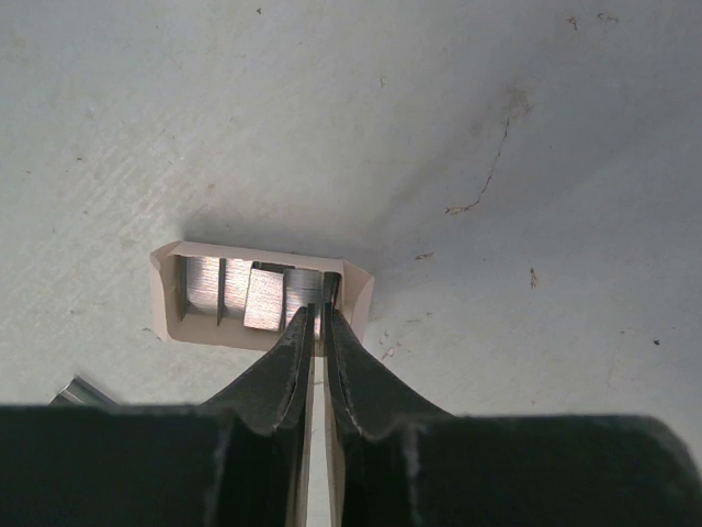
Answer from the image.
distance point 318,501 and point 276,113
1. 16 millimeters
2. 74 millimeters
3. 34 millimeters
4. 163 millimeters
4.
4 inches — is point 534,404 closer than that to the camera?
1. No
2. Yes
1.
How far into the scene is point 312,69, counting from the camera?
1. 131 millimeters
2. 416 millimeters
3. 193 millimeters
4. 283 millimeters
1.
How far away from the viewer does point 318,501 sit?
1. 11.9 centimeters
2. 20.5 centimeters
2.
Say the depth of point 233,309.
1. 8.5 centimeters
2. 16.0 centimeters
2.
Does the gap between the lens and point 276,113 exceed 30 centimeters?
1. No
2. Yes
1.
